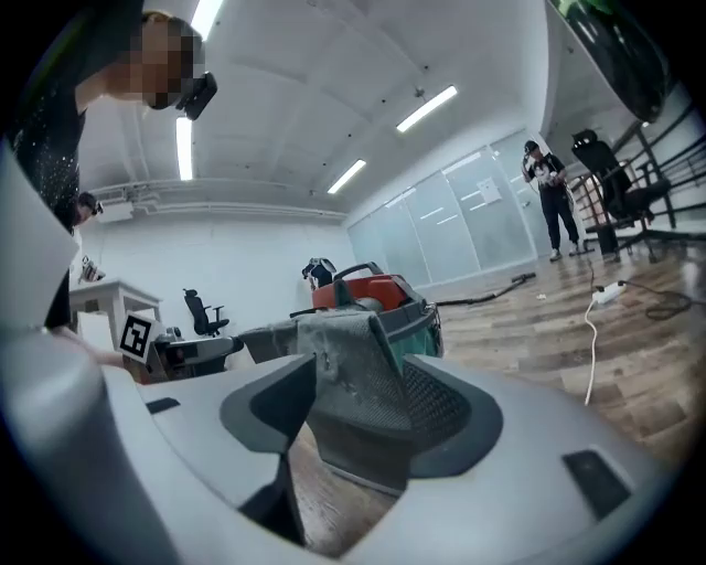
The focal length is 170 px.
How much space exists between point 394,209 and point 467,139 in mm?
2413

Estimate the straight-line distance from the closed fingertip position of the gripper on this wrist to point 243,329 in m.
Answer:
4.089

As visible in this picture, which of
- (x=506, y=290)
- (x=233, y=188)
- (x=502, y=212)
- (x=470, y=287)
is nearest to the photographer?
(x=506, y=290)

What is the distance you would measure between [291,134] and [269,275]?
328.0 centimetres

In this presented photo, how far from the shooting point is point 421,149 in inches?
128.90

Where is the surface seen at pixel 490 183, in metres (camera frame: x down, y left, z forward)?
(-1.884, -2.677, 2.492)

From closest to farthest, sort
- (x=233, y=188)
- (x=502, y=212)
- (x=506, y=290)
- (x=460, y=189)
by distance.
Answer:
(x=506, y=290) < (x=502, y=212) < (x=460, y=189) < (x=233, y=188)

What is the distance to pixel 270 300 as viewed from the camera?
374.9cm

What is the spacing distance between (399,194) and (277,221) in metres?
3.360

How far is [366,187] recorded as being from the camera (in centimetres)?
464.3

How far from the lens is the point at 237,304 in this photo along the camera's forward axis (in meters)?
3.238

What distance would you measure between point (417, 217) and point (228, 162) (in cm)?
465.1

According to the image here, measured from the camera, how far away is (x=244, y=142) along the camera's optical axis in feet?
8.263

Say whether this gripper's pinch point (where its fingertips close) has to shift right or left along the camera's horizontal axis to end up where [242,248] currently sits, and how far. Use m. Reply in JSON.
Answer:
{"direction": "left", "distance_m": 2.680}

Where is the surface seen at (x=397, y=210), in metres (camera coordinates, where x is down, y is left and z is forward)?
(-1.808, -1.125, 4.134)

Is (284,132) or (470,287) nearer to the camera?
(470,287)

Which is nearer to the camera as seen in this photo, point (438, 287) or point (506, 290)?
point (506, 290)

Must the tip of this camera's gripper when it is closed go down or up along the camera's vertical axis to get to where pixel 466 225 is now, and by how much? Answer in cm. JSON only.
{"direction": "up", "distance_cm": 117.0}

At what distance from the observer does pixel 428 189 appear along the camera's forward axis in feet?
11.286

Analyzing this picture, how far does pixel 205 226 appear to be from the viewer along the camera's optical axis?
2.998 metres

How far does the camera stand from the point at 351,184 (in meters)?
4.881

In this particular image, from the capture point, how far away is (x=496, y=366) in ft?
1.541

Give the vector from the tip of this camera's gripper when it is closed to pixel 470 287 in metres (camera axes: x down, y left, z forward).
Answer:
(0.071, -1.687, 2.038)

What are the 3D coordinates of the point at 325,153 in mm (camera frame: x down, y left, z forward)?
(-3198, 738, 3655)

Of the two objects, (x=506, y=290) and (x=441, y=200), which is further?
(x=441, y=200)

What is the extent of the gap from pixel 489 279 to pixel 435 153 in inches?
120.20

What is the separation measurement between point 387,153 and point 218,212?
14.722ft
